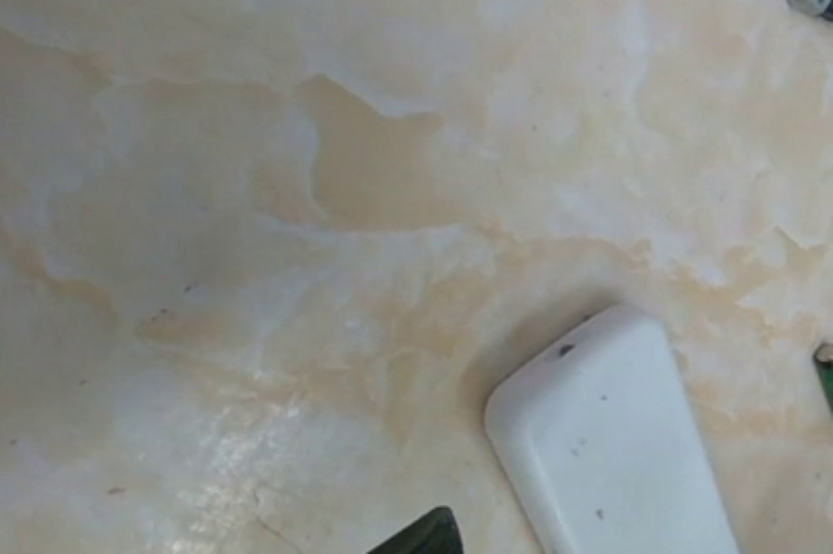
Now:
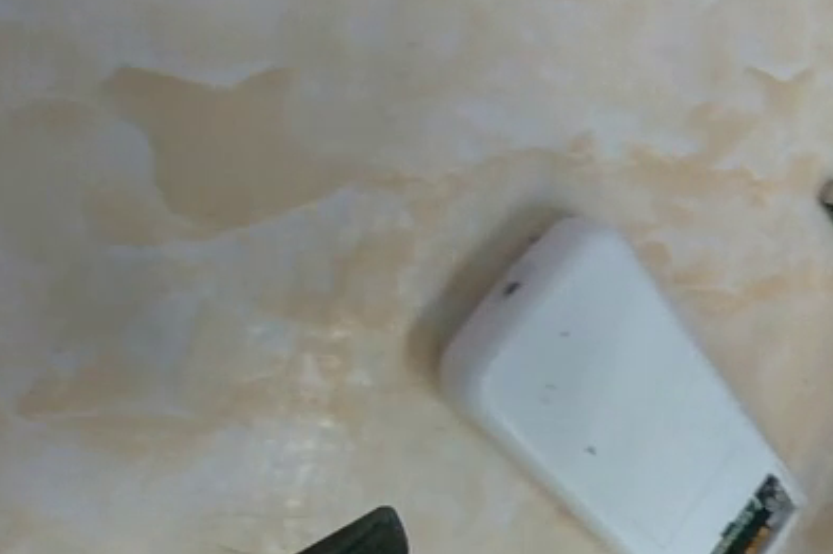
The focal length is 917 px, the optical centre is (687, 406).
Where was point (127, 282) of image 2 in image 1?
[262, 248]
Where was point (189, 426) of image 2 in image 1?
[267, 392]
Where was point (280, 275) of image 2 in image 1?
[382, 282]
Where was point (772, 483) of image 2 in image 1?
out of view
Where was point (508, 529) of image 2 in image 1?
out of view
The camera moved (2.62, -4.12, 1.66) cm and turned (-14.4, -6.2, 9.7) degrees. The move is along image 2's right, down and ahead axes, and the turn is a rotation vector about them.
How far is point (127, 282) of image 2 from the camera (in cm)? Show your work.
In image 1: (262, 248)
Lens distortion: small
Corrected for the turn = (262, 248) rotated by (14.4, 6.2, -9.7) degrees = (313, 79)
Disparity in y = 79 - 282 = -203 px
Pixels from centre = 79 - 406 = -327 px
Depth = (focal length * move down - pixels from centre * move ahead) / disparity = (917 * (-4.12) - (-327) * 1.66) / (-203) = (-3778.04 - (-542.82)) / (-203) = -3235.22 / (-203) = 15.9 cm
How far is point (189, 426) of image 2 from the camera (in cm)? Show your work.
In image 1: (267, 392)
Lens distortion: small
Corrected for the turn = (267, 392) rotated by (14.4, 6.2, -9.7) degrees = (357, 225)
Disparity in y = 225 - 426 = -201 px
Pixels from centre = 225 - 406 = -181 px
Depth = (focal length * move down - pixels from centre * move ahead) / disparity = (917 * (-4.12) - (-181) * 1.66) / (-201) = (-3778.04 - (-300.46)) / (-201) = -3477.58 / (-201) = 17.3 cm
